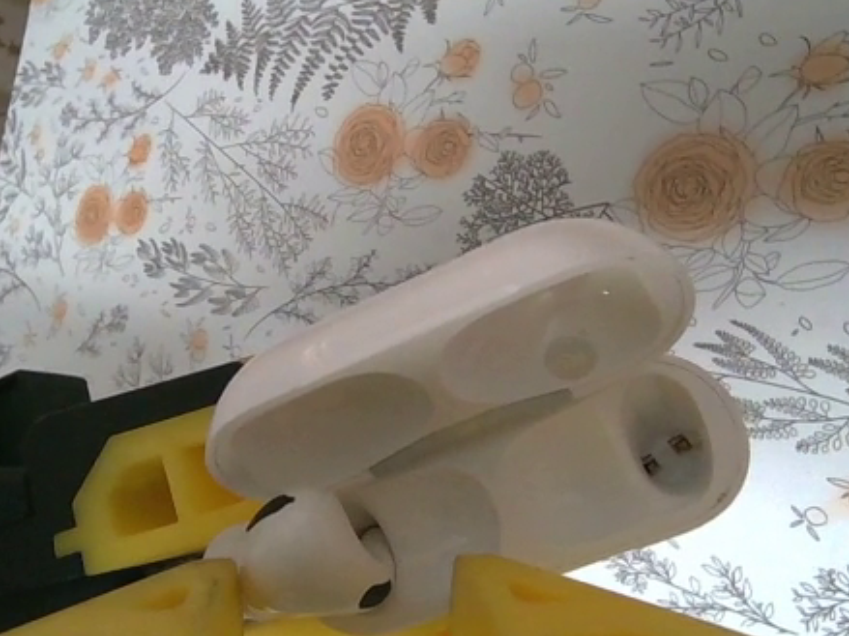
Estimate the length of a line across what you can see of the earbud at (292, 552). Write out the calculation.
Real size ~ 1.6 cm
Opposite edges: (262, 512), (339, 613)
Size in the image = sqrt((339 - 262)**2 + (613 - 512)**2) = 127 px
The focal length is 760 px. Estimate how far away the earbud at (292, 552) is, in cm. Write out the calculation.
Depth = focal length * real size / size in the image = 760 * 1.6 / 127 = 9.6 cm
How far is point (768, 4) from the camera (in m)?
0.255
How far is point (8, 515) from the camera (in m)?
0.134
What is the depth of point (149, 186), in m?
0.453
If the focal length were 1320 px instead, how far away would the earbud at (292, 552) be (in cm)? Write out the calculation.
Depth = focal length * real size / size in the image = 1320 * 1.6 / 127 = 16.6 cm
